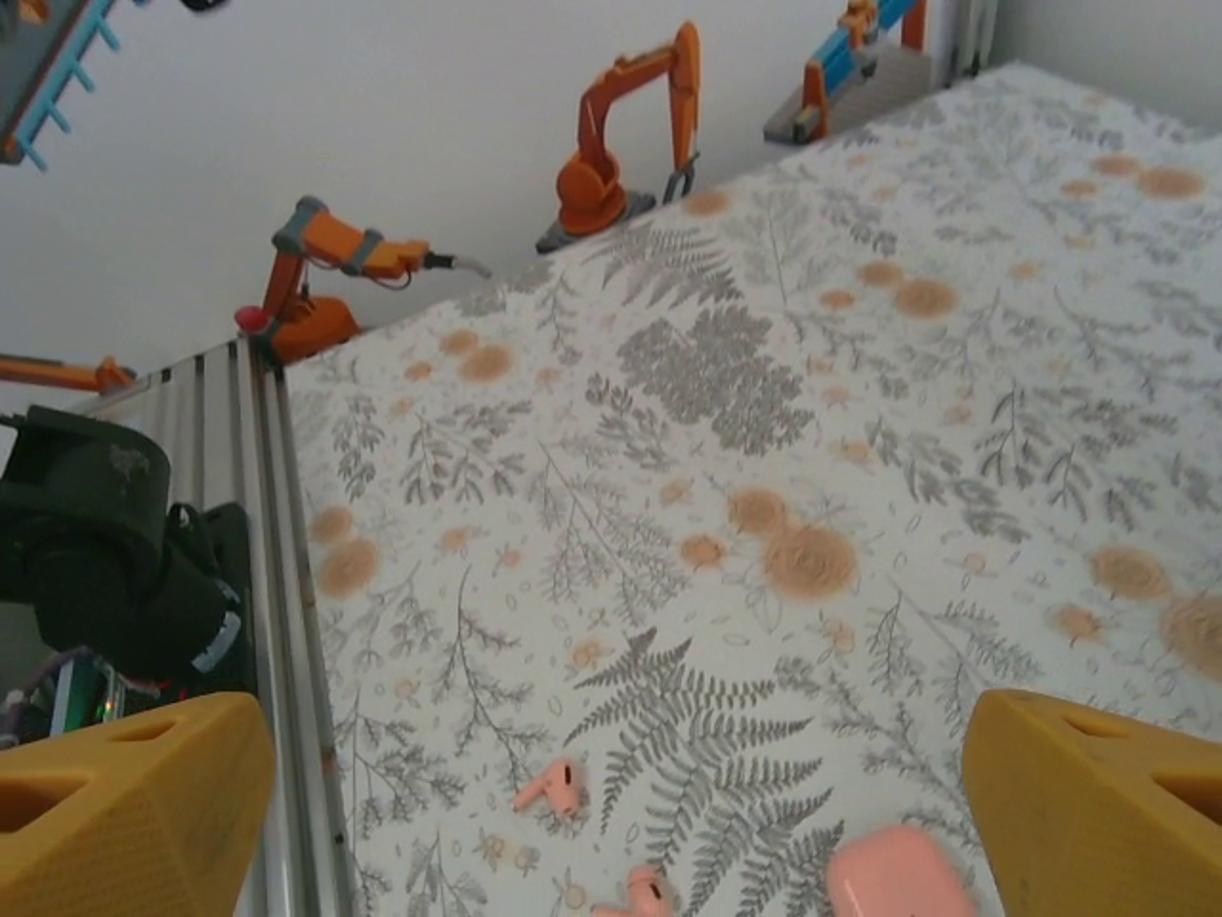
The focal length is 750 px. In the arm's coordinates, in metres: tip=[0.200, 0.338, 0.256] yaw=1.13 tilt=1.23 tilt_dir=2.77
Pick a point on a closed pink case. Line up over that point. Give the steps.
Closed pink case: at (898, 881)
Where the gripper would land: below the image
Error right in the image ≈ 0.054 m
Error up in the image ≈ 0.035 m
Image right, in the arm's axes = (cos(yaw), sin(yaw)) = (cos(1.13), sin(1.13)) = (0.427, 0.904)
Image up, in the arm's axes = (-sin(yaw), cos(yaw)) = (-0.904, 0.427)
Move = error right × image right + error up × image up = 0.054 × (0.427, 0.904) + 0.035 × (-0.904, 0.427) = (-0.009, 0.064) m
Target = tip + move = (0.200, 0.338) + (-0.009, 0.064) = (0.191, 0.402) m
Length of the move = √((-0.009)² + 0.064²) = 0.065 m
Lined up to begin with (within 0.02 m)? 0.065 ≥ 0.02, so no
